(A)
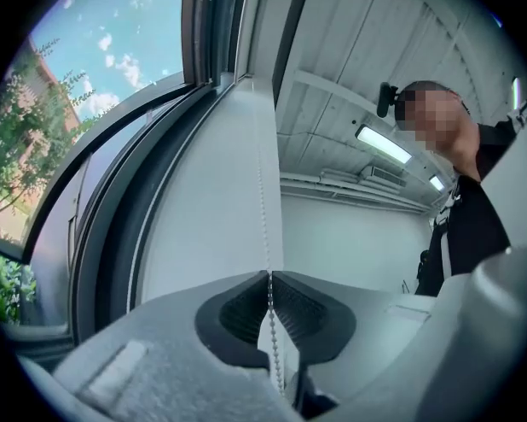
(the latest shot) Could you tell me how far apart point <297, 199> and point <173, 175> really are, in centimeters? 202.4
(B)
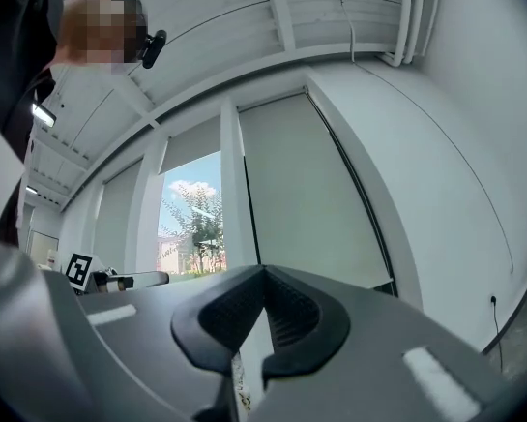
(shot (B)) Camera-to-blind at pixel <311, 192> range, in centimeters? 87.1
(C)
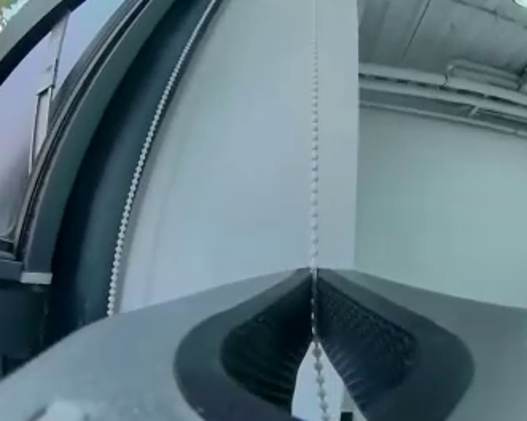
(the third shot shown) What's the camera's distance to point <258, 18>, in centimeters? 28.4
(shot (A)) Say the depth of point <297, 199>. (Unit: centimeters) 210.0
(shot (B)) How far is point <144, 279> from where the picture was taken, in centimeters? 19.8
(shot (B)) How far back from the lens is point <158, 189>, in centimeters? 117.3
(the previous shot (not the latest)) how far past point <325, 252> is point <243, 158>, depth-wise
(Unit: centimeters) 30.1
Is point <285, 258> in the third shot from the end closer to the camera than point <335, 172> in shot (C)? no
